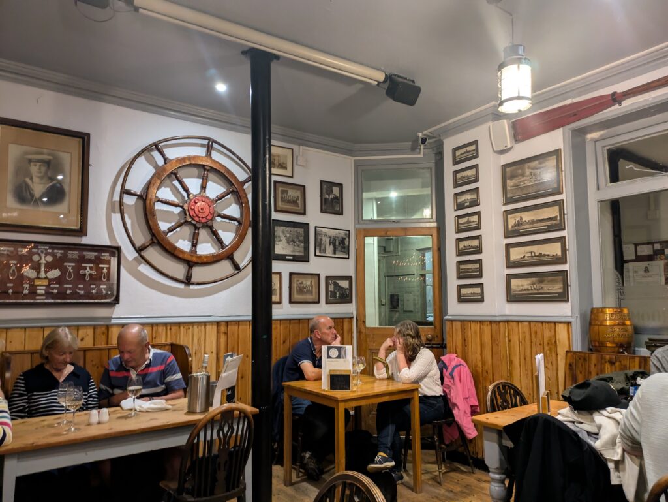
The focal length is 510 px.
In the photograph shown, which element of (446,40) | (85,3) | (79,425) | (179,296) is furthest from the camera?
(179,296)

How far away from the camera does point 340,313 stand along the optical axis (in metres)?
5.11

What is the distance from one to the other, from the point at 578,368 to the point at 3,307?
4.03m

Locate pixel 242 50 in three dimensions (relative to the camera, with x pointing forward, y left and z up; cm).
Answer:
(346, 63, 137)

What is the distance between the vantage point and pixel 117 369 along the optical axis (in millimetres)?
3104

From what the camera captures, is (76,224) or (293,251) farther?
(293,251)

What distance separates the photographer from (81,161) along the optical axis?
149 inches

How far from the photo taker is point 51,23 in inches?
122

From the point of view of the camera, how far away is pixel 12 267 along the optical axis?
342 cm

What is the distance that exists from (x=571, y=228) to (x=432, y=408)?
1750 mm

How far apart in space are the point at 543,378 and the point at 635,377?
0.84 metres

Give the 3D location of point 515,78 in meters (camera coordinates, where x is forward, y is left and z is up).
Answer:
(2.87, -1.03, 0.98)

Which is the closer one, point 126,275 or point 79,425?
point 79,425

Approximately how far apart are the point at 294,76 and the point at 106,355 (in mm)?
2480

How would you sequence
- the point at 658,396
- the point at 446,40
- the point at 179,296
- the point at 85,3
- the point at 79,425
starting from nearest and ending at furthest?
the point at 658,396 < the point at 79,425 < the point at 85,3 < the point at 446,40 < the point at 179,296

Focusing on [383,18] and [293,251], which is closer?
[383,18]

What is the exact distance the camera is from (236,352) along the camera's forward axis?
435 cm

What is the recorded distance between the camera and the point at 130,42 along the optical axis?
3324 mm

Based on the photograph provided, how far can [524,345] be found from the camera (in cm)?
412

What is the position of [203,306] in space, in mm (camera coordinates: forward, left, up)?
(4250, 1094, -466)

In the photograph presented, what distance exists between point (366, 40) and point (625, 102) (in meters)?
1.97

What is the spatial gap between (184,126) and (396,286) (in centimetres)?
255

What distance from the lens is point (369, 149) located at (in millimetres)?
5344
